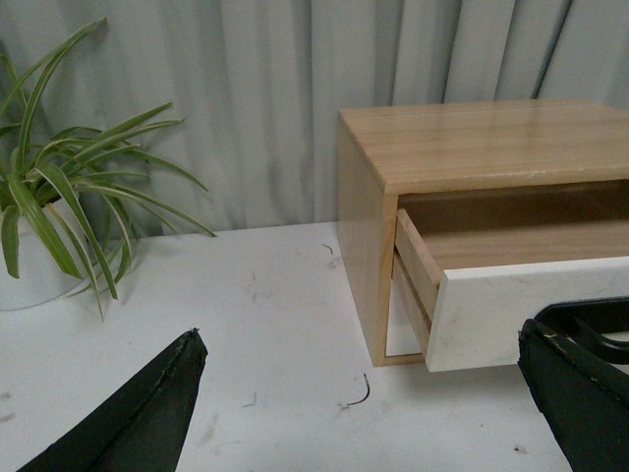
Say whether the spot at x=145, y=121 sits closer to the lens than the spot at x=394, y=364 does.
No
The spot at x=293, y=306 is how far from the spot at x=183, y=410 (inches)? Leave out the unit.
16.4
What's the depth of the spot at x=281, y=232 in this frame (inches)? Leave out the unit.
26.4
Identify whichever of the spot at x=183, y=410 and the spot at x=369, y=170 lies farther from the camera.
spot at x=369, y=170
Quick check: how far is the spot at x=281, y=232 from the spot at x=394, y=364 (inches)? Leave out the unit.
12.9
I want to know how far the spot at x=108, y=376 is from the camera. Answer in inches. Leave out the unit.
16.1
